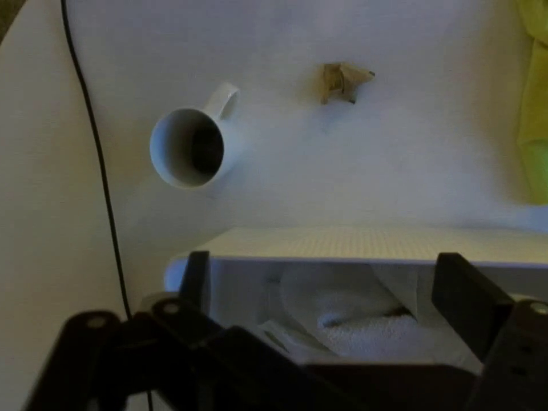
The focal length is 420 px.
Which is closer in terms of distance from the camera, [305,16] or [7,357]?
[305,16]

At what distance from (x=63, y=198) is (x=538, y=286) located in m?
0.595

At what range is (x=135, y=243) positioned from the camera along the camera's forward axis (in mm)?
565

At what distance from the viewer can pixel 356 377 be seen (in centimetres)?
9.2

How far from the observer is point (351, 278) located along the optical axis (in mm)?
446

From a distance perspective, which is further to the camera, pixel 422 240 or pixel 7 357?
pixel 7 357

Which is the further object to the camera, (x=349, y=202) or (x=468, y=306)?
(x=349, y=202)

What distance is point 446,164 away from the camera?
47.0cm

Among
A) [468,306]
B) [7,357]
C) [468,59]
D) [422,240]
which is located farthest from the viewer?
[7,357]

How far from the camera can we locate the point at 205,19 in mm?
492

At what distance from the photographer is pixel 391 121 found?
473mm

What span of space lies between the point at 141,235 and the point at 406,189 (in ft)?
1.126

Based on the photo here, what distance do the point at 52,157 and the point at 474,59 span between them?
1.744ft

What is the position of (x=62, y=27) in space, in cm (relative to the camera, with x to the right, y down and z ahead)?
(-27.3, -22.9, 52.4)

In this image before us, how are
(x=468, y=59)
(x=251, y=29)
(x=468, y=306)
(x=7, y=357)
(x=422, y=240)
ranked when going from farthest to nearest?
(x=7, y=357) > (x=251, y=29) > (x=468, y=59) > (x=422, y=240) > (x=468, y=306)

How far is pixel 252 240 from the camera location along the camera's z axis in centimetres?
43.8

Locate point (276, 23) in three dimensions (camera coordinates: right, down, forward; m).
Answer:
(0.002, -0.206, 0.477)

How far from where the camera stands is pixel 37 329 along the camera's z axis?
619mm

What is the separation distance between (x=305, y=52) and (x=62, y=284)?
467 mm

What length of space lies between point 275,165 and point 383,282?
183 millimetres

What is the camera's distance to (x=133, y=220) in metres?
0.559

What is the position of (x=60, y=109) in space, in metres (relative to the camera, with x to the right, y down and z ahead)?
(-0.287, -0.130, 0.547)

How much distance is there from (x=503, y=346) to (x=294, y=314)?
35.1 centimetres
